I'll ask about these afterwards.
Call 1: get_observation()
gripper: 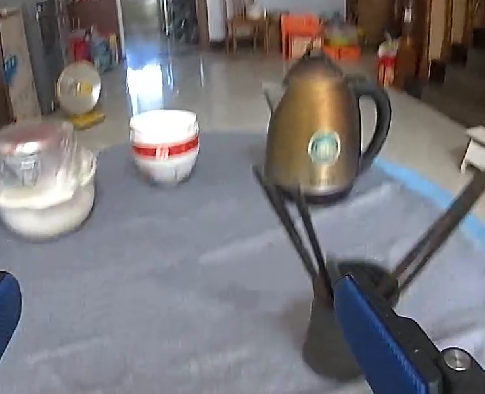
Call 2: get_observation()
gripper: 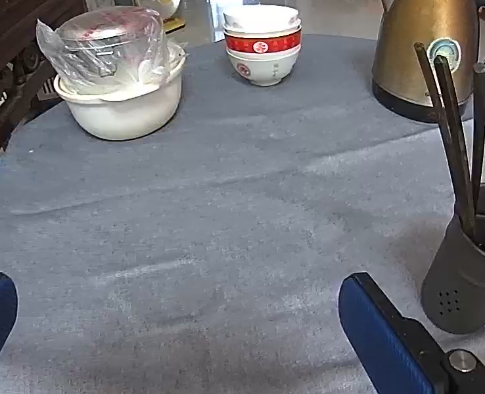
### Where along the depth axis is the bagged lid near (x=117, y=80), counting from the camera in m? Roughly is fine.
Approx. 0.4 m

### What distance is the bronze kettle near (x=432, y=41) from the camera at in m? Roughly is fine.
Approx. 0.5 m

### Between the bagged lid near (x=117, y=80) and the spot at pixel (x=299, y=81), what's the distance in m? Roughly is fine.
Approx. 0.3 m

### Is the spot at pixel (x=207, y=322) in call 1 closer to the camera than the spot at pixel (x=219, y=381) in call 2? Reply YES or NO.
NO

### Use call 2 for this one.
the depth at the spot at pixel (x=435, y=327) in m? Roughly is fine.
Approx. 0.3 m

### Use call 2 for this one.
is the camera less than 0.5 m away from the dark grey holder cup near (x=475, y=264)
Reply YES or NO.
YES

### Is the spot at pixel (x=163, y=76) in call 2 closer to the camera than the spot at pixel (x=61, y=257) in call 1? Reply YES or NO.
YES

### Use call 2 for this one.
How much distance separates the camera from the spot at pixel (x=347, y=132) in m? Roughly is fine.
Approx. 0.5 m

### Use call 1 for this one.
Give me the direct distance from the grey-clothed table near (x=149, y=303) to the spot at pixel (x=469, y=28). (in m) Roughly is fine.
Approx. 3.6 m

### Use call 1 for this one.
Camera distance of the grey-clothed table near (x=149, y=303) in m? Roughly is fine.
Approx. 0.5 m

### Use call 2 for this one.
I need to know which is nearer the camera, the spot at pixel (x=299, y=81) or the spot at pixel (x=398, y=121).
The spot at pixel (x=398, y=121)

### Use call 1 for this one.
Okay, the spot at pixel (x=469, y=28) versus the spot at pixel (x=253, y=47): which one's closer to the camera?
The spot at pixel (x=469, y=28)

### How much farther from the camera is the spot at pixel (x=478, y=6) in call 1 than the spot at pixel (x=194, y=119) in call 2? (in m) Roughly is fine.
2.3 m

